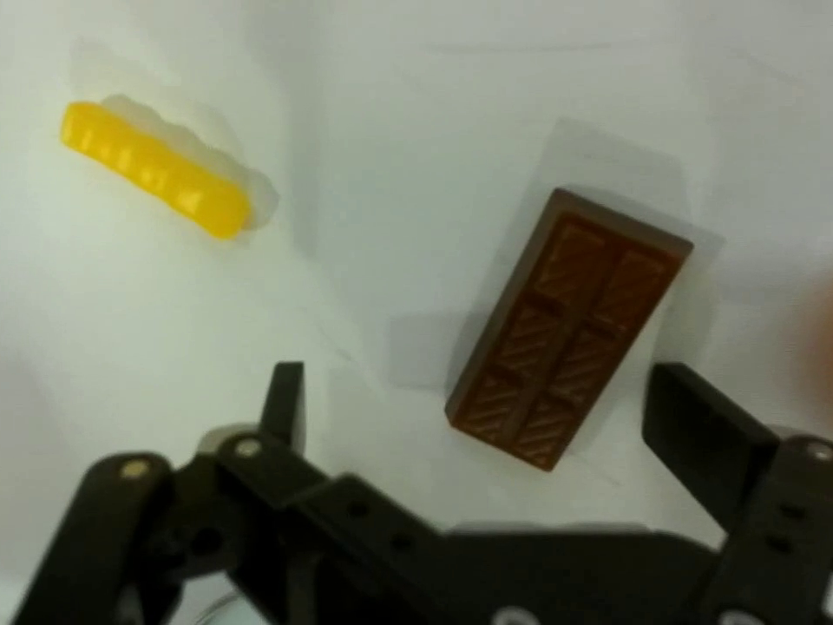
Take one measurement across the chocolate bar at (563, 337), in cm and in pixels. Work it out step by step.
Real size ≈ 6.4 cm
Endpoints: (506, 451), (624, 216)
Size in pixels = √((624 - 506)² + (451 - 216)²) = 263 px
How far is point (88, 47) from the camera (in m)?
0.173
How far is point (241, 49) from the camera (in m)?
0.163
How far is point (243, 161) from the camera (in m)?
0.173
